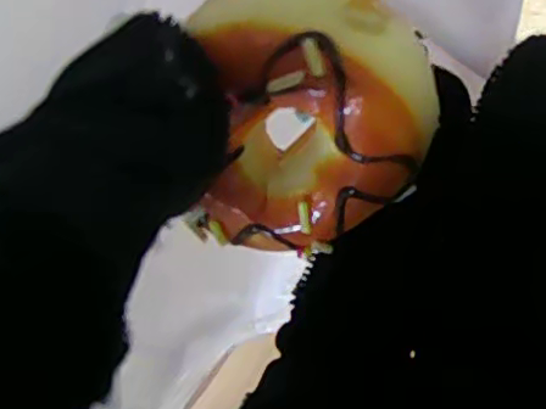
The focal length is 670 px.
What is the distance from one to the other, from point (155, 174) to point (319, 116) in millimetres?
29

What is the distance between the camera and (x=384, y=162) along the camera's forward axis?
9.9 centimetres

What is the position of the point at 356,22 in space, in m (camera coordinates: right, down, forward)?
(0.012, -0.027, 0.096)

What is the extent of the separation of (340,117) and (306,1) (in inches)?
0.68

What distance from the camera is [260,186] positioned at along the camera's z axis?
10.5 cm

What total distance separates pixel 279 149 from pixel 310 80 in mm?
12

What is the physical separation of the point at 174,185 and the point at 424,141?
0.135ft

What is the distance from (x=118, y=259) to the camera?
0.234 feet

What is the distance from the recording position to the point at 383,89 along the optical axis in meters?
0.096

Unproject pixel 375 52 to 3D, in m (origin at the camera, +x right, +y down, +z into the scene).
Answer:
(0.015, -0.022, 0.096)

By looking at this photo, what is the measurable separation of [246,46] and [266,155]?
0.053ft

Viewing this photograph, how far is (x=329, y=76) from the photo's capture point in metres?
0.095

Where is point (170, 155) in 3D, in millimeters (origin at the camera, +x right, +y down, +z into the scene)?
(-11, -6, 79)

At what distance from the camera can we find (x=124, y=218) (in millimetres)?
73

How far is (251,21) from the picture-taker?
0.313 feet

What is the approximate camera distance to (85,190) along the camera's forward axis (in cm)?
7.1

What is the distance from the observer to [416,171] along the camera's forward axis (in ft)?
0.336
